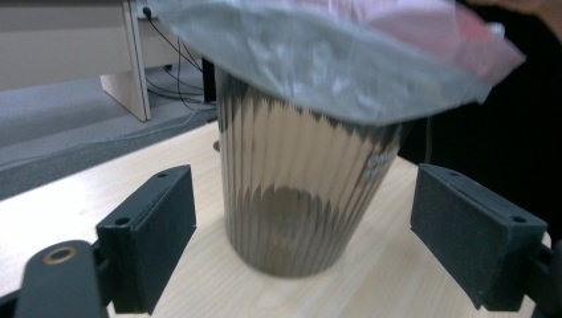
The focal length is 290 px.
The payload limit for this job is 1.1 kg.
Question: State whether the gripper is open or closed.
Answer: Open

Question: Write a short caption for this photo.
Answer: A gripper's two dark jaws frame a ribbed, tapered container with crinkled plastic over its top on a light wood surface.

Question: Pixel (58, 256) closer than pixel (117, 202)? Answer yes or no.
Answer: Yes.

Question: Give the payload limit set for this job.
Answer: 1.1 kg

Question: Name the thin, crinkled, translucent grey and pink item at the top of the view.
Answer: It looks like a plastic bag or liner.

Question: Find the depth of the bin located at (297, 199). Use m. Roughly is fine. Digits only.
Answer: 0.26

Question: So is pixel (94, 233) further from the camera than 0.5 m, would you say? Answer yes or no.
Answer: No.

